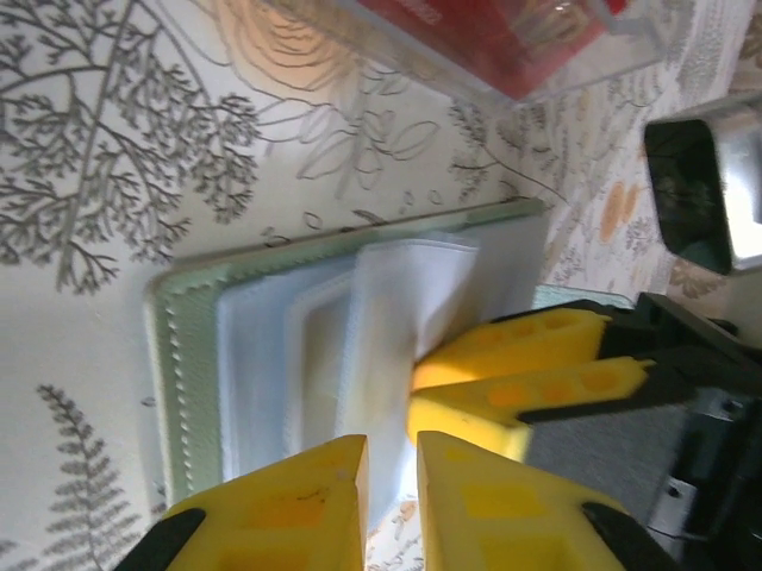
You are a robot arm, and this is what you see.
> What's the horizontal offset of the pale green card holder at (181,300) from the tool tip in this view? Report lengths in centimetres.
3.9 centimeters to the left
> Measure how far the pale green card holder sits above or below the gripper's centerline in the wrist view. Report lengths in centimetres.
3.2 centimeters up
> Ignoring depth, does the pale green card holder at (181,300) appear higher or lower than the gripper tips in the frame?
higher
